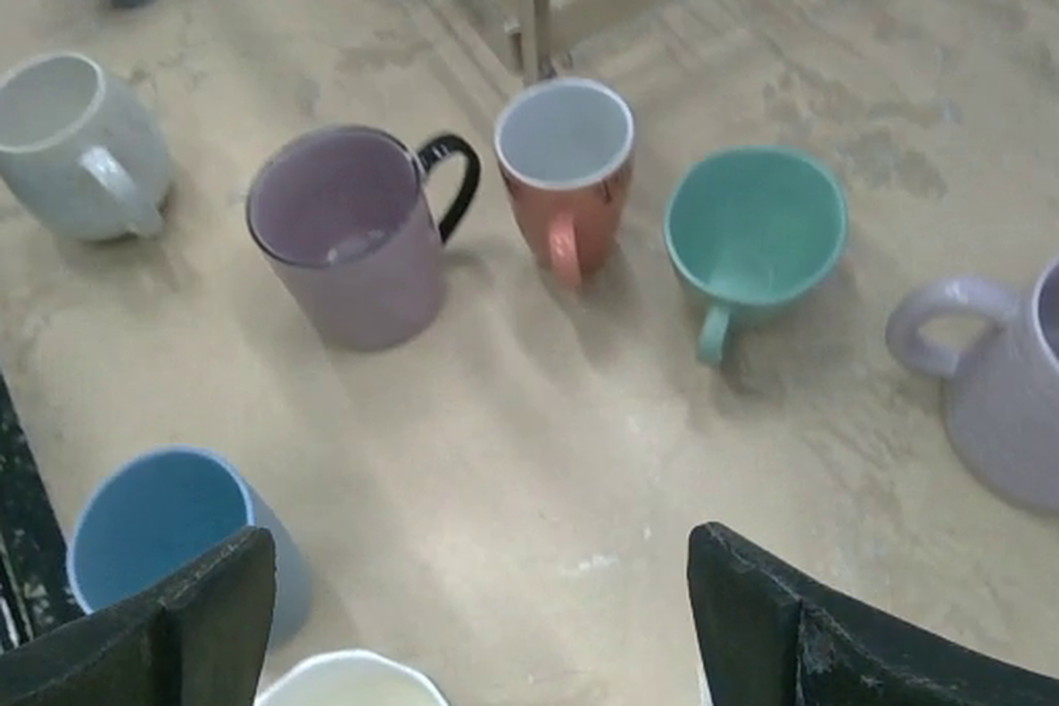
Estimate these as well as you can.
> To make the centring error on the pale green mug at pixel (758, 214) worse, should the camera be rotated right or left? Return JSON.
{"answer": "left"}
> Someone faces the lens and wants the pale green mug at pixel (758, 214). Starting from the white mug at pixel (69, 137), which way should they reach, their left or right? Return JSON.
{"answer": "left"}
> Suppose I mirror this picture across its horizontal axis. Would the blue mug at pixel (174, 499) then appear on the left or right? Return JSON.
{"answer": "left"}
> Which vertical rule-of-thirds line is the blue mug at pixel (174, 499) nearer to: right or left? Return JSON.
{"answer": "left"}
